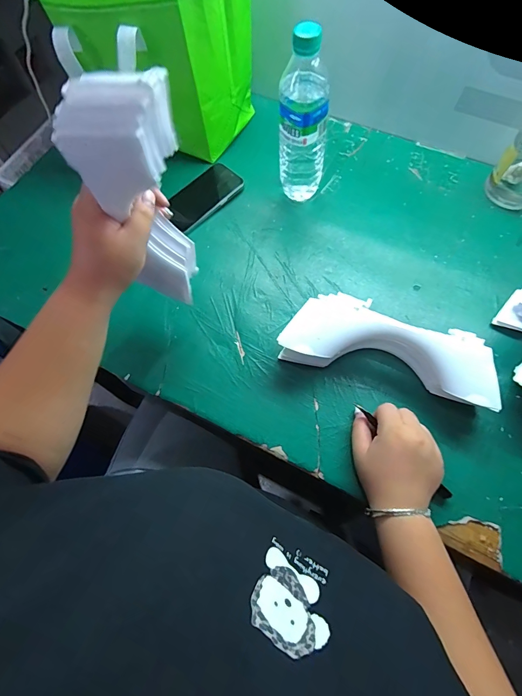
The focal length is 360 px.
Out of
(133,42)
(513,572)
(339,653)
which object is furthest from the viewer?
(133,42)

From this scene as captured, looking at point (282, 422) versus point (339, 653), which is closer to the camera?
point (339, 653)

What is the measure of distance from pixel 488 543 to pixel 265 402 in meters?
0.300

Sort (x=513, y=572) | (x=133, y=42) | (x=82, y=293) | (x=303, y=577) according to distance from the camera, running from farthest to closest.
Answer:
(x=133, y=42) → (x=513, y=572) → (x=82, y=293) → (x=303, y=577)

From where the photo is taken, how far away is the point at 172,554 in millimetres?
220

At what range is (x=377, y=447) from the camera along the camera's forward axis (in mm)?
399

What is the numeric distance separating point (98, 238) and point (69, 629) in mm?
276

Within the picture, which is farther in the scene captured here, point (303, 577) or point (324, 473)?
point (324, 473)

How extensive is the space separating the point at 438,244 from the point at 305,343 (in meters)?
0.295

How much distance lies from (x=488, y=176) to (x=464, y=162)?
0.165 feet

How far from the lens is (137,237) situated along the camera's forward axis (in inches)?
13.11

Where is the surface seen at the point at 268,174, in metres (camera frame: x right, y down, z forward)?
(0.013, -0.306, 0.628)

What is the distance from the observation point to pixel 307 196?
601mm

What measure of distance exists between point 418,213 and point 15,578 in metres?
0.645

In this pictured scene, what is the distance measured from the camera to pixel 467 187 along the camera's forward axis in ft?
1.970

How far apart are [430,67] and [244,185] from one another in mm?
354

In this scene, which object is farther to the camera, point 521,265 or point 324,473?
point 521,265

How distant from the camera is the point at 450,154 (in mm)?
631

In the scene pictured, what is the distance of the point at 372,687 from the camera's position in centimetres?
20.5

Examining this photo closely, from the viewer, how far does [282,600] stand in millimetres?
228

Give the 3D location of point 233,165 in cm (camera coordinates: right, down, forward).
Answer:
(-4.8, -32.2, 62.8)

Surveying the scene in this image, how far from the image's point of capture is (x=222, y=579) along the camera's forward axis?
0.723 ft

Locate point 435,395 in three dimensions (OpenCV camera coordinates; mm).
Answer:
(227, 61, 462)
